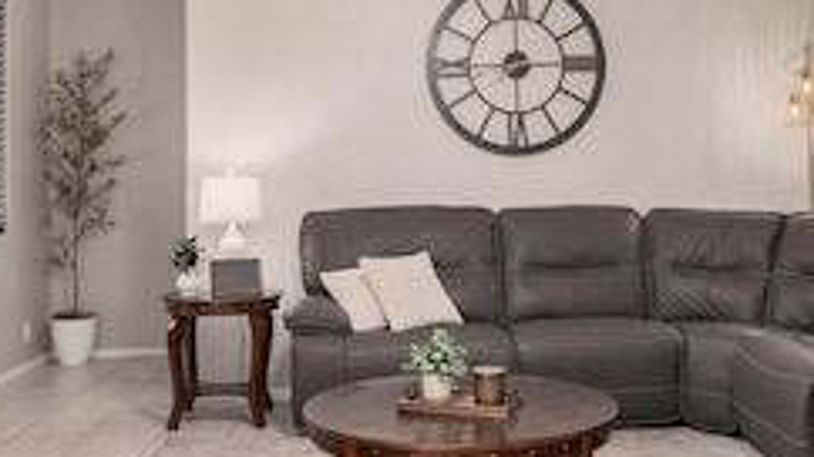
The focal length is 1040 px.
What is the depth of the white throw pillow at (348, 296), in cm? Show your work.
Opposite edges: (337, 269), (372, 332)
True span ≈ 33.8 cm
Span in pixels = √((372 − 337)² + (332 − 269)²) = 72 px
Depth = focal length × true span ÷ span in pixels = 1040 × 33.8 ÷ 72 = 488.2 cm
